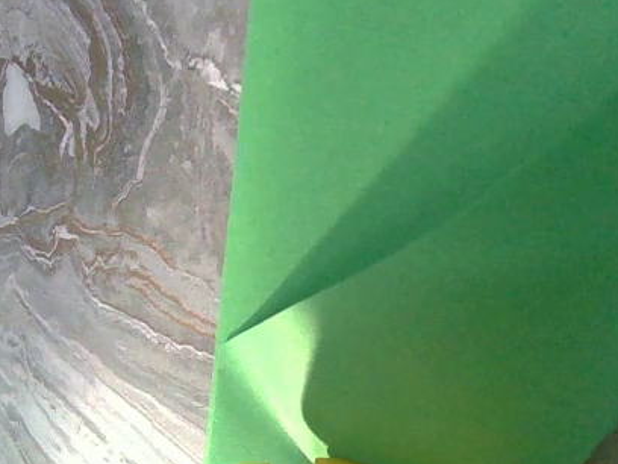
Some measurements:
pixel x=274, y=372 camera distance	9 centimeters
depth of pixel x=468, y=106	7 centimeters
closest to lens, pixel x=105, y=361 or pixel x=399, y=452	Pixel x=399, y=452
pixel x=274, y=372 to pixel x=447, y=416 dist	3 centimeters
